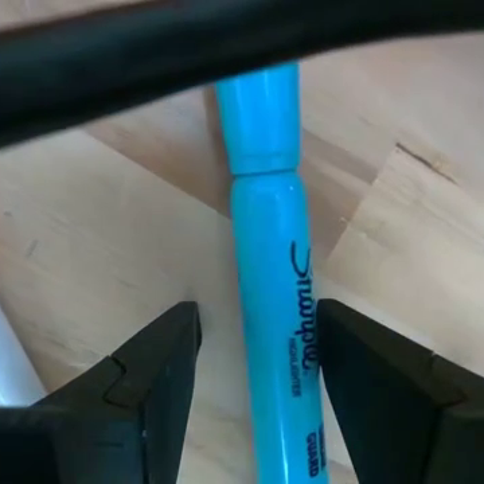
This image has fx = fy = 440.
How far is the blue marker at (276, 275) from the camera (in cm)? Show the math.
Actual span ≈ 1.6 cm
Opposite edges: (238, 278), (310, 273)
Apparent span = √((310 − 238)² + (278 − 273)²) = 72 px
Distance from the camera = focal length × actual span / apparent span = 440 × 1.6 / 72 = 9.8 cm
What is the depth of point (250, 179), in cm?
9.3
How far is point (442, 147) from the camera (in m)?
0.110
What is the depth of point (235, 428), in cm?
11.3
